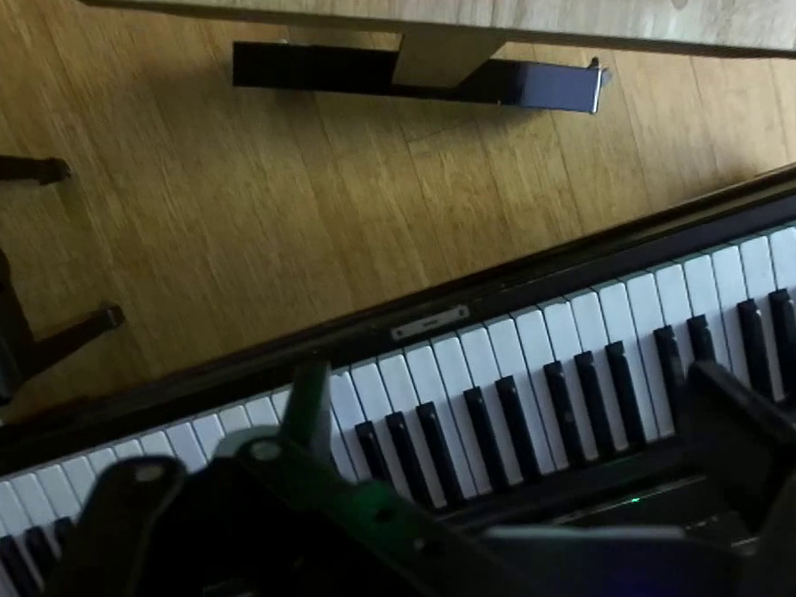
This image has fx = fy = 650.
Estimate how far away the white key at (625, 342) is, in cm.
56.9
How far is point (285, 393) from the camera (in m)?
0.55
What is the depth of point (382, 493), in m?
0.10
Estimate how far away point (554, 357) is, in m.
0.54
